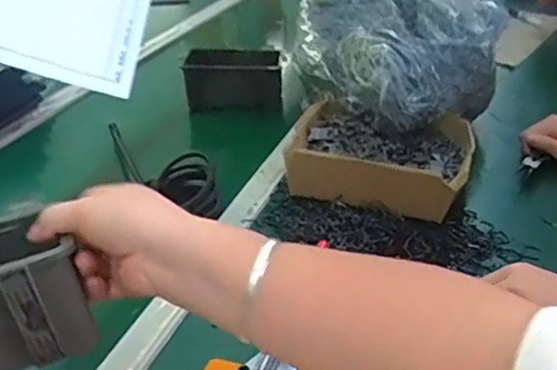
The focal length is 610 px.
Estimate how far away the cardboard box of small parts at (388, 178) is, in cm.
86.2
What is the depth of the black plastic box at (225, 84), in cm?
107.0
